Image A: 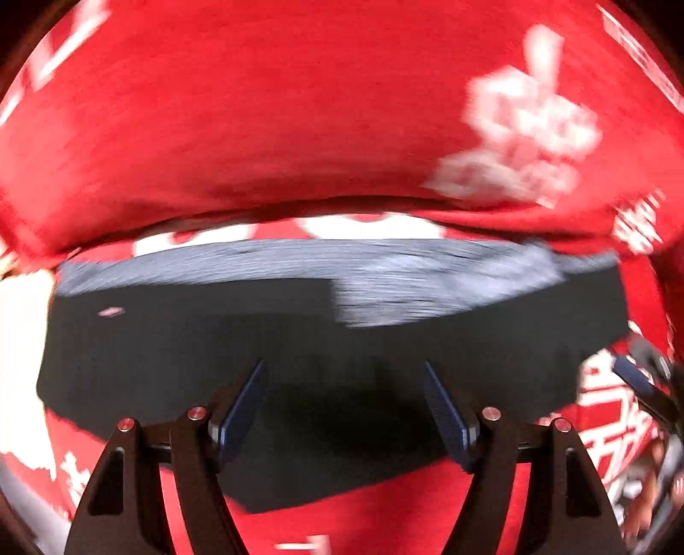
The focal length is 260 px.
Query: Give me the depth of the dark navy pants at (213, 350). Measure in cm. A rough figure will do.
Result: 17cm
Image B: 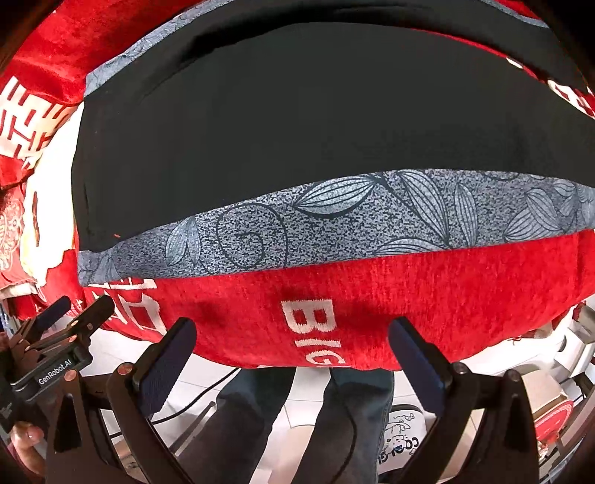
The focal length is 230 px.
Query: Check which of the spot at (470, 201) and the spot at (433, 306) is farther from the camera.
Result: the spot at (433, 306)
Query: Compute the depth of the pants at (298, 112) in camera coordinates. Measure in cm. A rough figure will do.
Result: 13cm
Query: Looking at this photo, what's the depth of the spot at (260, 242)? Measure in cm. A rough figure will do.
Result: 15cm
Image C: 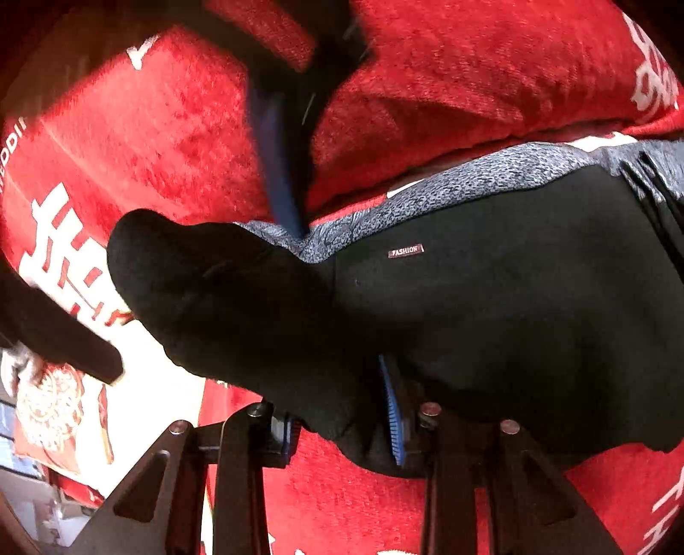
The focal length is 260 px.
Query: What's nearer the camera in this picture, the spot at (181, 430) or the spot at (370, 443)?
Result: the spot at (181, 430)
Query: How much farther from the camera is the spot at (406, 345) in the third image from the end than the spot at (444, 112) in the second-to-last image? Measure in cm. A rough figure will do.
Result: 7cm
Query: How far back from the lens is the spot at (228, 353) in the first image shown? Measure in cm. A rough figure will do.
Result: 16cm
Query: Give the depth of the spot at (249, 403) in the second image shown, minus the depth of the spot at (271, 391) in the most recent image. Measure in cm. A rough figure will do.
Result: 29cm
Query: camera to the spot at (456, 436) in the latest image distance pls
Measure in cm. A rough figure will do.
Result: 6cm
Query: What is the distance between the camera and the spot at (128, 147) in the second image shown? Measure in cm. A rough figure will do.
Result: 17cm
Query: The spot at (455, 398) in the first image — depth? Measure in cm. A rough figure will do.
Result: 8cm
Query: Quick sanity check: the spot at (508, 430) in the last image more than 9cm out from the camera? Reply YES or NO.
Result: NO
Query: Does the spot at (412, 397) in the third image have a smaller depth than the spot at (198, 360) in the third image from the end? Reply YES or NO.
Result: YES
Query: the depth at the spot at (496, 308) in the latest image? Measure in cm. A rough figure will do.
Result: 11cm
